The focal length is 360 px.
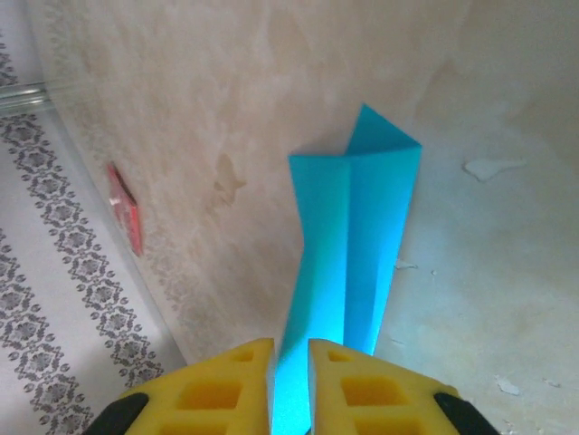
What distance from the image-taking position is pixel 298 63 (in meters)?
0.139

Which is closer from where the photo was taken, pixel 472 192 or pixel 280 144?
pixel 472 192

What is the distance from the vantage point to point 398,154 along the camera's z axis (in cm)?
11.7

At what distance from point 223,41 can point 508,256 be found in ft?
0.504

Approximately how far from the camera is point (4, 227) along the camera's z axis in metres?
0.642

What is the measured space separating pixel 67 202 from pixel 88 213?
0.043 meters

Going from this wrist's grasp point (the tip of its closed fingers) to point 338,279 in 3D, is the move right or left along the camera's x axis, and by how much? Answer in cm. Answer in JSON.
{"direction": "right", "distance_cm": 1.9}

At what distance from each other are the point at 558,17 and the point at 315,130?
0.281 ft

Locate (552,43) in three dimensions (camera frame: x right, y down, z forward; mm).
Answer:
(58, -39, 77)

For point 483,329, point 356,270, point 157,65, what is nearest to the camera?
point 483,329

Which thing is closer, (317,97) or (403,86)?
(403,86)

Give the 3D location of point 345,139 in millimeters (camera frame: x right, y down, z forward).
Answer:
(21, -31, 136)

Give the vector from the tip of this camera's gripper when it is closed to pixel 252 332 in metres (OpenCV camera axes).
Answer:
(-0.032, 0.059, 0.211)

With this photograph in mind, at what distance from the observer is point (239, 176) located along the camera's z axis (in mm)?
213

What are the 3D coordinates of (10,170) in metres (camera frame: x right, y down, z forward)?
(-0.532, -0.096, 0.670)

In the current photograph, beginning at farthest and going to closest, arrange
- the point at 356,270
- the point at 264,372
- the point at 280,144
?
the point at 280,144 → the point at 356,270 → the point at 264,372

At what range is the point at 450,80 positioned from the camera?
0.097 m

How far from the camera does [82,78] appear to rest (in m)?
0.425

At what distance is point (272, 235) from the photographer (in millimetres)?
210

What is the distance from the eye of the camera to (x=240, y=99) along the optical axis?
18.0cm

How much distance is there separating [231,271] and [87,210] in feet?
1.832

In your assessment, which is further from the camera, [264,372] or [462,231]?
[462,231]

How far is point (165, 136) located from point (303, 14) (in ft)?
0.615

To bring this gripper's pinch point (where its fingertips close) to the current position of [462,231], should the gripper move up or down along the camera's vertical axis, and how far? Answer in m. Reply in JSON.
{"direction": "up", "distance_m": 0.032}

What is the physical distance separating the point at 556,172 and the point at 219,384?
0.303 ft

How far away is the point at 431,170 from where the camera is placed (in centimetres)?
11.2

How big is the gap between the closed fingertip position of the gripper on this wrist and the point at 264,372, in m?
0.022
